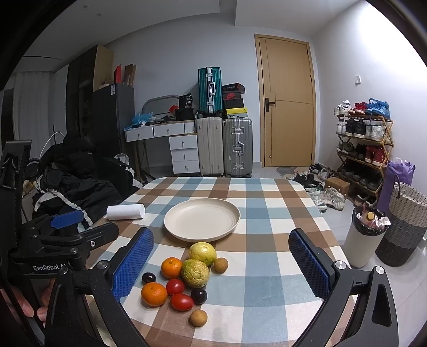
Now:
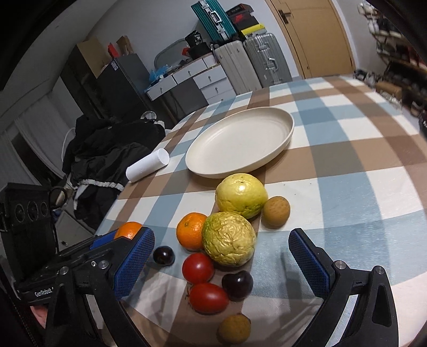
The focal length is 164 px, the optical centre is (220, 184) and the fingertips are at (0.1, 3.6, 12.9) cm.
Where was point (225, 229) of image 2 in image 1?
[197, 266]
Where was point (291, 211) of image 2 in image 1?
[228, 266]
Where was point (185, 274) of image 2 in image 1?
[168, 288]
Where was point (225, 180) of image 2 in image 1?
[197, 244]
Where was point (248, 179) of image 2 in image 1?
[209, 246]
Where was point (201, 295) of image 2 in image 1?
[178, 299]
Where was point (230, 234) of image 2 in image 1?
[200, 269]
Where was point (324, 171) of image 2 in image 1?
[251, 249]
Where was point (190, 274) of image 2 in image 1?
[171, 288]
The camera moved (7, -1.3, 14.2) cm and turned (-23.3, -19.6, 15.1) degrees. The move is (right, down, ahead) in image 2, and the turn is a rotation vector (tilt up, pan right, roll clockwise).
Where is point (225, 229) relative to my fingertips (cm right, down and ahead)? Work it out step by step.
Match in image 1: (197, 266)
Lens distortion: large, but it has little effect on this depth
Without the rotation = (197, 266) rotated by (23.3, 19.6, -15.1) degrees = (265, 190)
Disparity in x = 265 - 225 = 40 px
Pixels from centre = 265 - 220 = 45 px
Depth = (focal length * move right - pixels from centre * move ahead) / disparity = (164 * 7 - 45 * 14.2) / 40 = (1148 - 639) / 40 = 509 / 40 = 12.7 cm
Right of the camera = (x - centre x) * depth / focal length = (225 - 220) * 12.7 / 164 = 0.4 cm
Down from the camera = (y - centre y) * depth / focal length = (229 - 184) * 12.7 / 164 = 3.5 cm
Offset = (right, down, depth) - fingertips = (0.4, 3.5, 12.7) - (0.1, 3.6, 12.9) = (0.3, -0.1, -0.2) cm
Between the fingers? yes
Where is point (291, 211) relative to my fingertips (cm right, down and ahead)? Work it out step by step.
Match in image 1: (228, 266)
Lens distortion: too large to triangulate
Depth by eye ≈ 16.1 cm
Right of the camera ≈ 7.4 cm
Down from the camera ≈ 2.8 cm
Offset = (right, down, depth) - fingertips = (7.4, 2.8, 16.1) - (0.1, 3.6, 12.9) = (7.3, -0.8, 3.2) cm
Between the fingers? no
